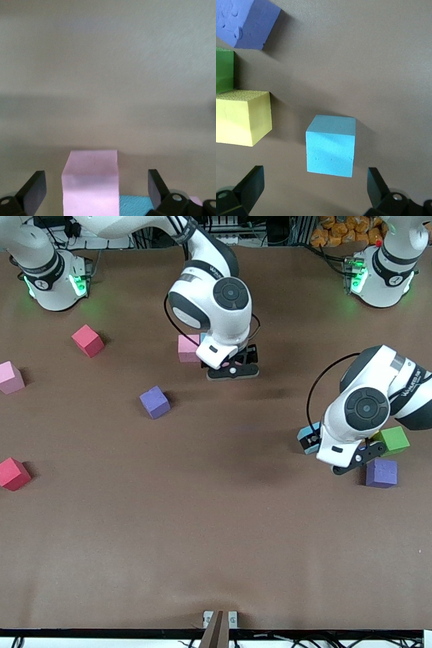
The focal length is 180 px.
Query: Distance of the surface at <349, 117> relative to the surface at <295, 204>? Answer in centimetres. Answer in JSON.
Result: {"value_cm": 20.7}
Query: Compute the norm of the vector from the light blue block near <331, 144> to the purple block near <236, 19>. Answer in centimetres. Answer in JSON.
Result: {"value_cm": 17.5}
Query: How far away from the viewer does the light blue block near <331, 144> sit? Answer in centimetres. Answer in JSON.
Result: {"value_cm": 21.2}
